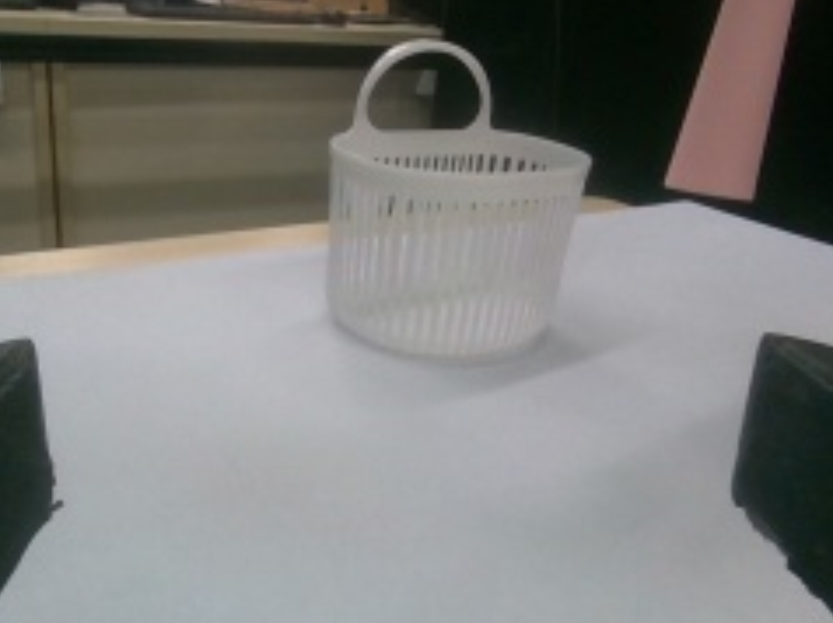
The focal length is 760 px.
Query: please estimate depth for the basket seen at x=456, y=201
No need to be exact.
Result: Close to 33 cm.
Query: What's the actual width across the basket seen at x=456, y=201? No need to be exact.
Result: My estimate is 12 cm.
